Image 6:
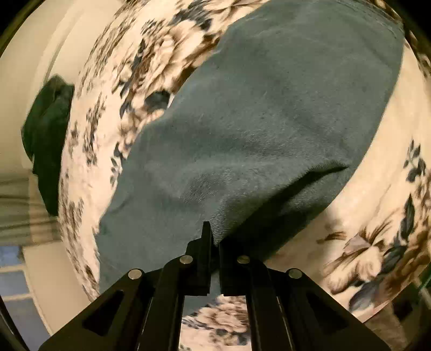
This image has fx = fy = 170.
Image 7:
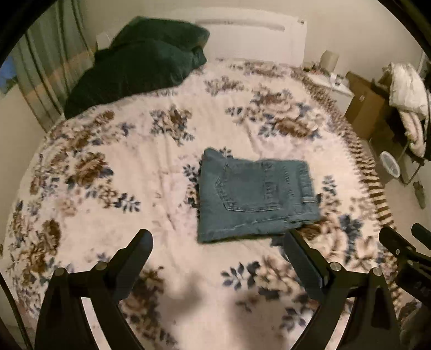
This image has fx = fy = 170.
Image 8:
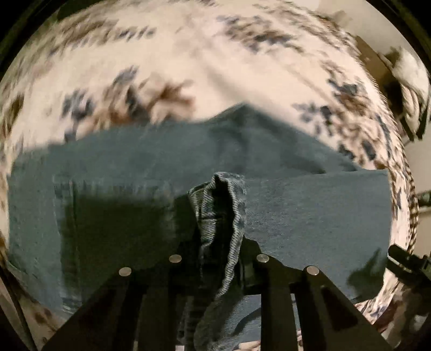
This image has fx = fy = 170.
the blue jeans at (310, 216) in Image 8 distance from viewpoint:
6.0 inches
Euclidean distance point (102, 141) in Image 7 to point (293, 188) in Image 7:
26.9 inches
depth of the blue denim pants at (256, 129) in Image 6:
4.5 inches
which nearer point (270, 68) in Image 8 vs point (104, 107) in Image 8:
point (104, 107) in Image 8
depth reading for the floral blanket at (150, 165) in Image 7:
18.9 inches
